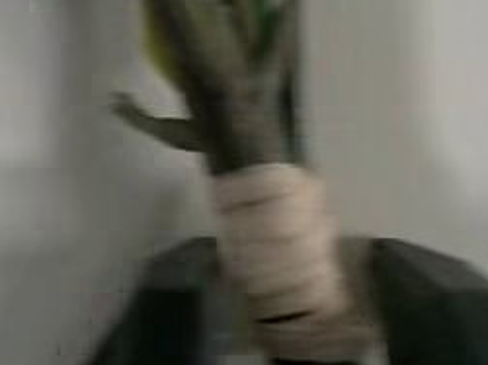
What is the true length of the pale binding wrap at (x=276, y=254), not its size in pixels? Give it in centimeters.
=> 2.4 centimeters
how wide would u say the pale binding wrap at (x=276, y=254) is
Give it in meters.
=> 0.014 meters
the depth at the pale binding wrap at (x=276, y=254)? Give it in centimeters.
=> 9.3 centimeters
